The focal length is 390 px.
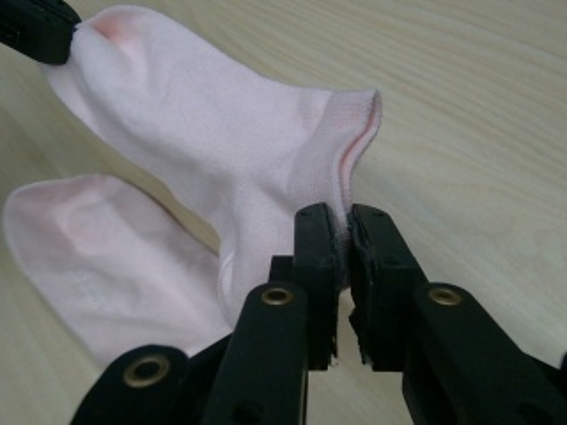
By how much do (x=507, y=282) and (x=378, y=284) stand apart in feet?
0.451

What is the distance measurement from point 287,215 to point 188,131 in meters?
0.050

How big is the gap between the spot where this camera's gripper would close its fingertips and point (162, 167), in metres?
0.078

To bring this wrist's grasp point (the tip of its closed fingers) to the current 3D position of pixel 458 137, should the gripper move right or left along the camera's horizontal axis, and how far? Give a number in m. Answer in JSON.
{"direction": "right", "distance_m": 0.084}

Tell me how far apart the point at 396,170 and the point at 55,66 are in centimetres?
17.8

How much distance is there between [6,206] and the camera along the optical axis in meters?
0.244

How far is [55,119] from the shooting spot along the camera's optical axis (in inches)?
11.21

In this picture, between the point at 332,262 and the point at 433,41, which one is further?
the point at 433,41

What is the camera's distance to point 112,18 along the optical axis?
17.7 centimetres

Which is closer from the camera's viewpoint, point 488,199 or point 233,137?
point 233,137

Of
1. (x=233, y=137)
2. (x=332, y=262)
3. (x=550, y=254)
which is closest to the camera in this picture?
(x=332, y=262)

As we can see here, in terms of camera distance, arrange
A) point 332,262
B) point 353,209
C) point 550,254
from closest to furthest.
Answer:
point 332,262, point 353,209, point 550,254

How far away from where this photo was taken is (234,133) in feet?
0.411

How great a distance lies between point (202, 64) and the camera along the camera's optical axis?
0.149 metres

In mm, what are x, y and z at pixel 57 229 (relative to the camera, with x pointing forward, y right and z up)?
(235, -134, -10)

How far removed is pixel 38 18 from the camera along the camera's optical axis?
6.70 inches

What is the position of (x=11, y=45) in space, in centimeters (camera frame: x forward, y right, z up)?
(17.7, -12.0, 7.4)

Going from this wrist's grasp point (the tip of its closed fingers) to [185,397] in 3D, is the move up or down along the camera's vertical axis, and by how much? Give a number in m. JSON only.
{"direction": "down", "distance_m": 0.020}

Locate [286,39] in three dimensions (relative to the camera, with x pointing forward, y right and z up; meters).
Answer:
(0.275, 0.002, 0.124)

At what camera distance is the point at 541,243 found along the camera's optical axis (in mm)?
180

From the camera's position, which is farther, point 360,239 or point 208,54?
point 208,54

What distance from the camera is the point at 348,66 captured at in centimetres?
25.3

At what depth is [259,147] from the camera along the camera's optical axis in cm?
11.9

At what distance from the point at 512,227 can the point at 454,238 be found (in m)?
0.029

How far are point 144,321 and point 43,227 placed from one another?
0.094 metres

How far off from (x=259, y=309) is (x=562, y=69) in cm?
25.1

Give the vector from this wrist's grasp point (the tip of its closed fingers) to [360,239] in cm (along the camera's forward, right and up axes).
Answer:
(-2.6, 0.2, 0.0)
